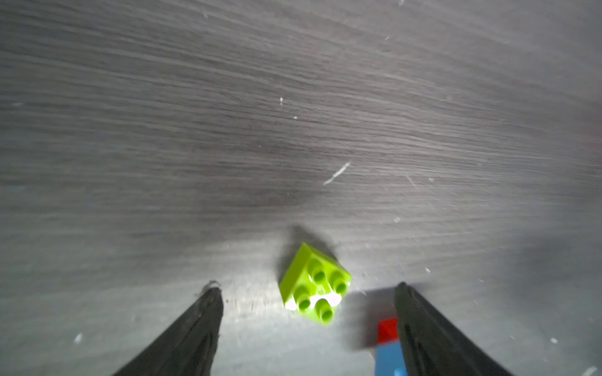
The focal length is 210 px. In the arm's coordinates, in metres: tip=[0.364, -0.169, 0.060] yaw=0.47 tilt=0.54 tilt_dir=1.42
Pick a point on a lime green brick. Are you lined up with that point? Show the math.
Lime green brick: pixel (314, 284)
Going straight down, the gripper lands at: (289, 272)
Error right in the picture ≈ 0.012 m
Error up in the picture ≈ -0.004 m
Picture right, in the arm's axes = (cos(yaw), sin(yaw)) = (cos(0.47), sin(0.47)) = (0.892, 0.453)
Picture up, in the arm's axes = (-sin(yaw), cos(yaw)) = (-0.453, 0.892)
Move = error right × picture right + error up × picture up = 0.012 × (0.892, 0.453) + (-0.004) × (-0.453, 0.892) = (0.013, 0.002) m
Goal = tip + move = (0.364, -0.169) + (0.013, 0.002) = (0.377, -0.167) m
Distance to move = √(0.013² + 0.002²) = 0.013 m
Lined up (within 0.02 m)? 0.013 < 0.02, so yes
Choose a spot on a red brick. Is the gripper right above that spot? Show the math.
Red brick: pixel (387, 330)
Going straight down, the gripper lands at: (289, 272)
Error right in the picture ≈ 0.076 m
Error up in the picture ≈ -0.055 m
Picture right, in the arm's axes = (cos(yaw), sin(yaw)) = (cos(0.47), sin(0.47)) = (0.892, 0.453)
Picture up, in the arm's axes = (-sin(yaw), cos(yaw)) = (-0.453, 0.892)
Move = error right × picture right + error up × picture up = 0.076 × (0.892, 0.453) + (-0.055) × (-0.453, 0.892) = (0.093, -0.015) m
Goal = tip + move = (0.364, -0.169) + (0.093, -0.015) = (0.457, -0.184) m
Distance to move = √(0.093² + (-0.015)²) = 0.094 m
Lined up (within 0.02 m)? 0.094 ≥ 0.02, so no
